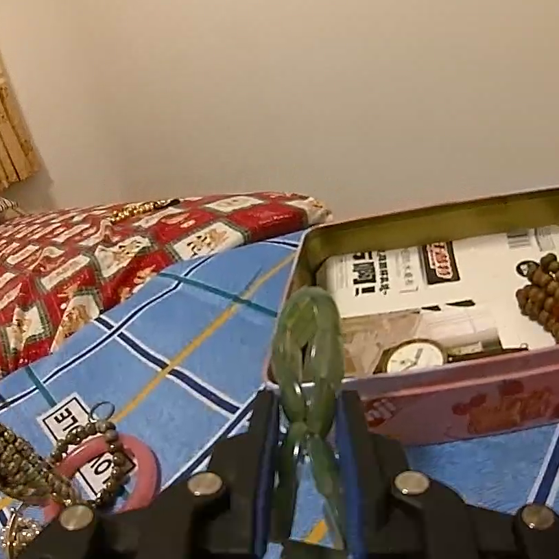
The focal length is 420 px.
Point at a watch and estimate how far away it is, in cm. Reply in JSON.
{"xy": [418, 354], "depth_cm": 21.1}
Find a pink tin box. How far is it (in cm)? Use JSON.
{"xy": [494, 394], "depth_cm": 15.6}
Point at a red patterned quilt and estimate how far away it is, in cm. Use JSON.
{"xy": [37, 276], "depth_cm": 52.3}
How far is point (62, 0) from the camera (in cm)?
151.7
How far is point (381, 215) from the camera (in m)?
0.277
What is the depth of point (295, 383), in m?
0.119
